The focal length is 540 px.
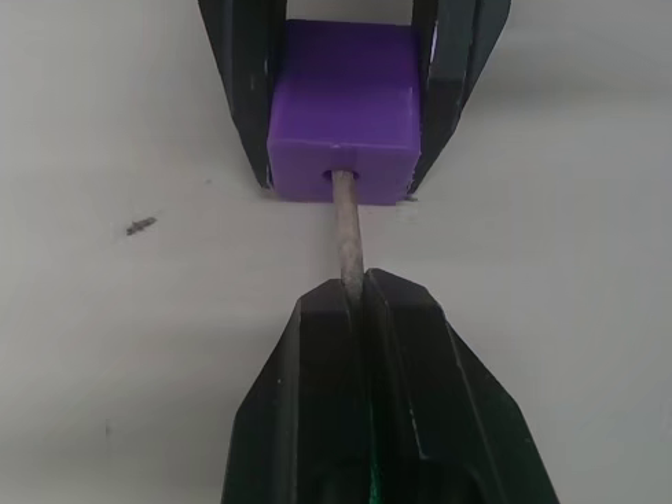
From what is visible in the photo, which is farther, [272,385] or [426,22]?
[426,22]

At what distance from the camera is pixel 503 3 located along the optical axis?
0.099 meters

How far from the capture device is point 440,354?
0.069m

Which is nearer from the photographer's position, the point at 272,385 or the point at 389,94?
the point at 272,385

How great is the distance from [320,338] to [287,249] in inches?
1.97

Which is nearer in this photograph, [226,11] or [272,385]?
[272,385]

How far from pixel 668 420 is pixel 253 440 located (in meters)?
0.086

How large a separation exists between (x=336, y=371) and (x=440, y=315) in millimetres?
18

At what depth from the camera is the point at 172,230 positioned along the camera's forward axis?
0.390 feet

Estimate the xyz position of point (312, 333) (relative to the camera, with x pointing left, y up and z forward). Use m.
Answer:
(0.003, -0.011, 0.071)

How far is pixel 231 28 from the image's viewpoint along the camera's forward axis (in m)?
0.097

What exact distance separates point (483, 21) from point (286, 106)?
0.039m

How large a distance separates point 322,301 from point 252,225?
0.045 m

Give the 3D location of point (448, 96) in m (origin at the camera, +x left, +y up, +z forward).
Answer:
(-0.022, 0.030, 0.104)

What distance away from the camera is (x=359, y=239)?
11.0 cm

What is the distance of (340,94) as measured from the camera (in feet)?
0.344

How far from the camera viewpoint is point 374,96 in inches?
4.13

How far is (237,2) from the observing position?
0.315 ft

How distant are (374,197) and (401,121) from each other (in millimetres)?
20

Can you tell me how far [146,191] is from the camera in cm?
12.2

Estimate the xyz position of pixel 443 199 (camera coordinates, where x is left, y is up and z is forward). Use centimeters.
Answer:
(-2.4, 1.2, 12.3)
